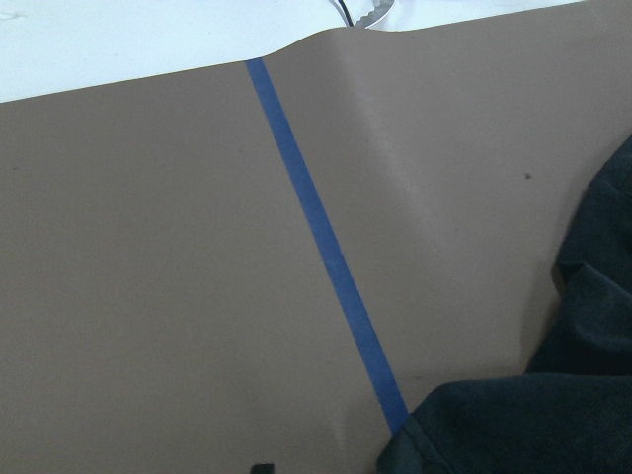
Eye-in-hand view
Prompt: Compare the spot at pixel 228,271 with the spot at pixel 348,115: which one is closer to the camera?
Response: spot at pixel 228,271

Prompt: What's the depth of the spot at pixel 27,185 in this frame, in cm?
Response: 21.9

Prompt: How far does the camera sit from the spot at pixel 260,259, in cm?
Response: 21.7

Prompt: What's the range from the camera to the spot at pixel 583,73, in cm?
Response: 30.7

Prompt: What distance separates the spot at pixel 505,306 from the camera, in cm?
Response: 22.3

Prompt: How far is the spot at pixel 348,115 from the spot at pixel 221,323, in cm?
Response: 13.7

Prompt: Tell me how far it is between the spot at pixel 228,271 and the spot at pixel 505,306. Use cm.
Response: 13.4

